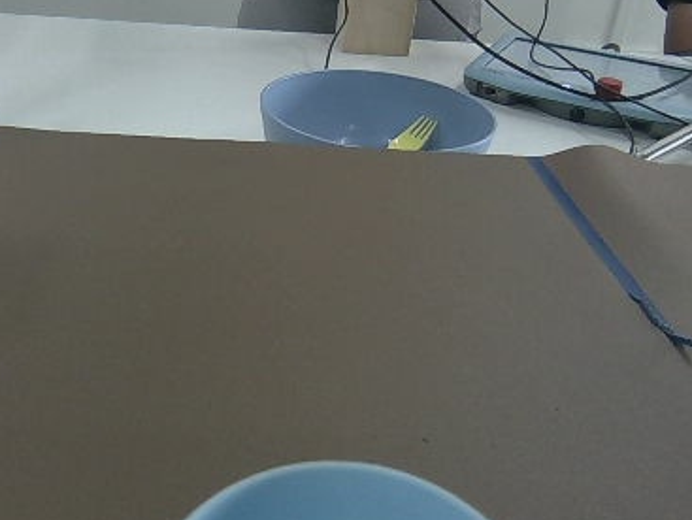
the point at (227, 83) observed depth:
1.03m
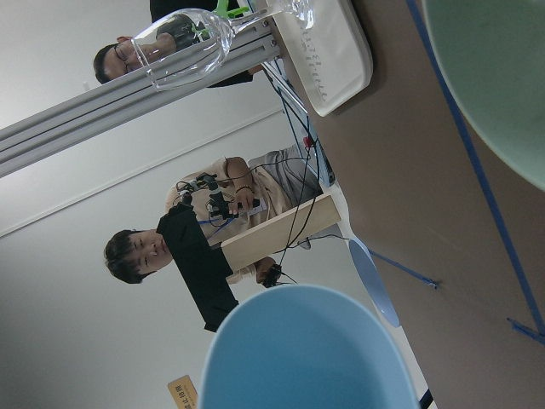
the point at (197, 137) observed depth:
2.46m
